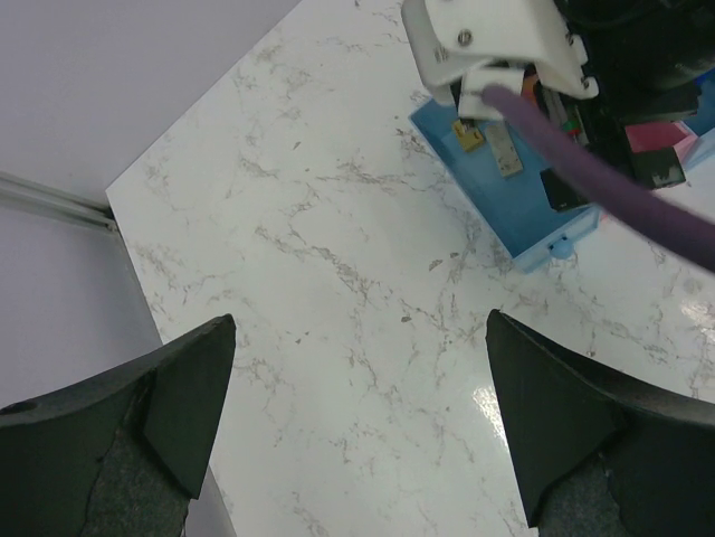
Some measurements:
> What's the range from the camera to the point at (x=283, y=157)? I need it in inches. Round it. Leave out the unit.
21
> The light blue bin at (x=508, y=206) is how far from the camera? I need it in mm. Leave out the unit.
415
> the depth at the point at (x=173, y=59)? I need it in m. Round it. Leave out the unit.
0.54
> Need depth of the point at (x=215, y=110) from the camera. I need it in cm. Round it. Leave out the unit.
59
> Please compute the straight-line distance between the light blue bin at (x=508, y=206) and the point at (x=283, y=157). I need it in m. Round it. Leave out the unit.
0.27
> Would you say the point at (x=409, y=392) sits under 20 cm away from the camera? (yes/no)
No.
